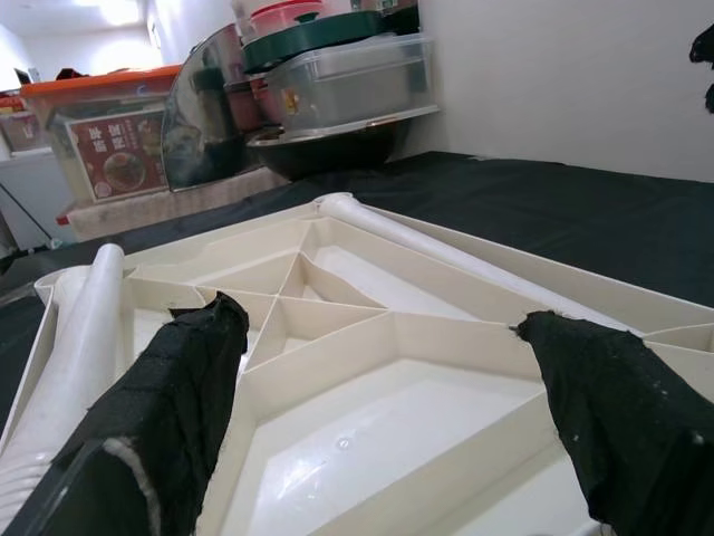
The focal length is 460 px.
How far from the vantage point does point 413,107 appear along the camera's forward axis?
93.9 centimetres

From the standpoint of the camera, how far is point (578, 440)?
8.4cm

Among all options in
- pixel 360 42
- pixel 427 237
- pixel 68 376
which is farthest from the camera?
pixel 360 42

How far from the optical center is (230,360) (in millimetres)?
94

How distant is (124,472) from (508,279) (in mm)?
301

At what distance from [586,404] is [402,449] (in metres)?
0.173

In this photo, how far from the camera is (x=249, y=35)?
125.4 cm

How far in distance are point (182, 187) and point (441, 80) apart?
2.197ft

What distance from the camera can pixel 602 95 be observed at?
0.645 meters

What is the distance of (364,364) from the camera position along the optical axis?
0.306 meters

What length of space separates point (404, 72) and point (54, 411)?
86.5cm

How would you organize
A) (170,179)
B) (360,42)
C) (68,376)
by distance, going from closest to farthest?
(68,376) → (360,42) → (170,179)

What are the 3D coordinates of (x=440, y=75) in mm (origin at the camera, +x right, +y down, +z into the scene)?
(162, -397, 929)

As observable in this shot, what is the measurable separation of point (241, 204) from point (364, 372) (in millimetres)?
583

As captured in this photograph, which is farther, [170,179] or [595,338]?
[170,179]

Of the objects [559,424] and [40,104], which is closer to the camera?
[559,424]

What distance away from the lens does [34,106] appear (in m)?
1.013

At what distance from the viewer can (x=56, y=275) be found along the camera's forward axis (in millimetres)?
520

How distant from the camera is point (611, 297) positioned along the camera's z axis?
0.948ft

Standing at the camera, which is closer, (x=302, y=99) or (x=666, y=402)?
(x=666, y=402)

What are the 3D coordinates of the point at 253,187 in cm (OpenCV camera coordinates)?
(-28.2, -21.2, 118.5)

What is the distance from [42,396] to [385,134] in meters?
0.793

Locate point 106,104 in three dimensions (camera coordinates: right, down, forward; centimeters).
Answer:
(-59.5, -38.2, 104.8)
